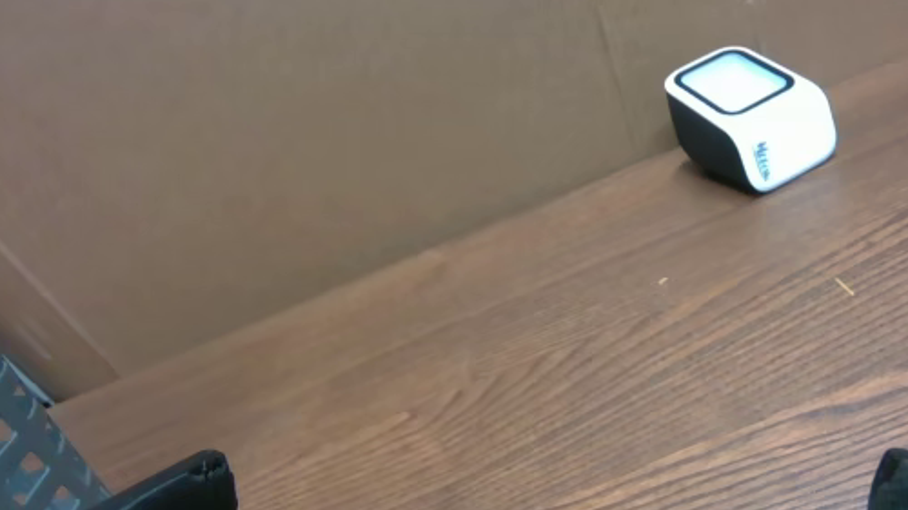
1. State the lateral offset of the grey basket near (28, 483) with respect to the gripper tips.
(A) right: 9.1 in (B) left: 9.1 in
B
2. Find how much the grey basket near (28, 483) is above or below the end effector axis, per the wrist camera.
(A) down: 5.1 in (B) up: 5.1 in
A
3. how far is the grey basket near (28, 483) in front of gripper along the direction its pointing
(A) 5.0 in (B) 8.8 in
A
